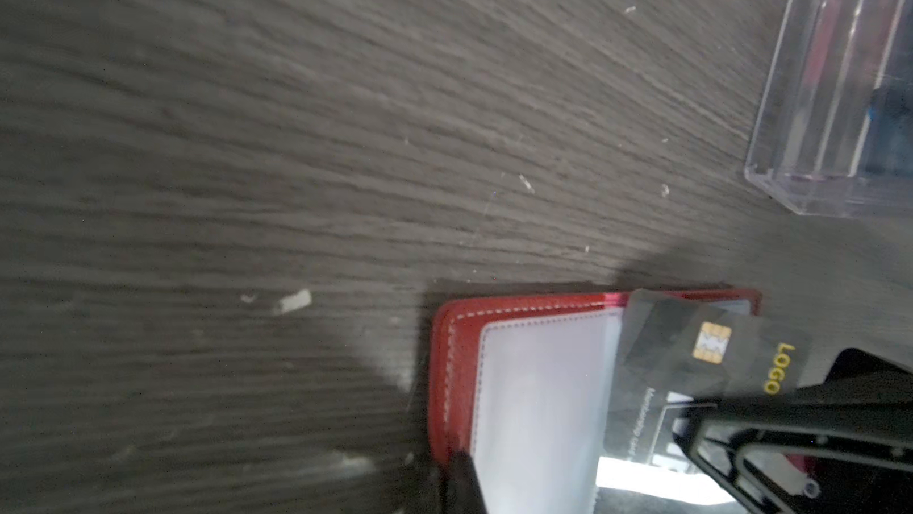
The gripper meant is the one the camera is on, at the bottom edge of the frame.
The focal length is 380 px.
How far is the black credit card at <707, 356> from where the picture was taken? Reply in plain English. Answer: The black credit card at <707, 356> is at a depth of 11.2 centimetres.
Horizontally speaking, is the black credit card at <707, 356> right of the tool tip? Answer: yep
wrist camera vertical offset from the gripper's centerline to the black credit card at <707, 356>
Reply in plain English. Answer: Looking through the wrist camera, the vertical separation between the gripper's forward line and the black credit card at <707, 356> is 1.4 centimetres up.
